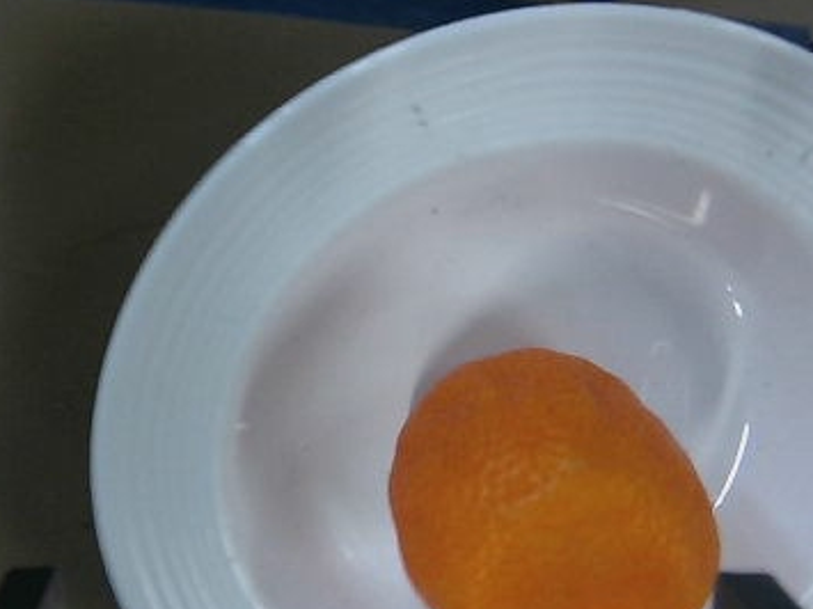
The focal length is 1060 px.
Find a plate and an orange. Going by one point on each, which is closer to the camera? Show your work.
Plate: at (662, 195), depth ≈ 24.6 cm
Orange: at (555, 523), depth ≈ 21.7 cm
Comparison: 21.7 < 24.6
Answer: orange
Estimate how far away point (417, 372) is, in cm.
27.3
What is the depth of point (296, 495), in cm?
27.6
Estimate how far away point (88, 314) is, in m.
0.271
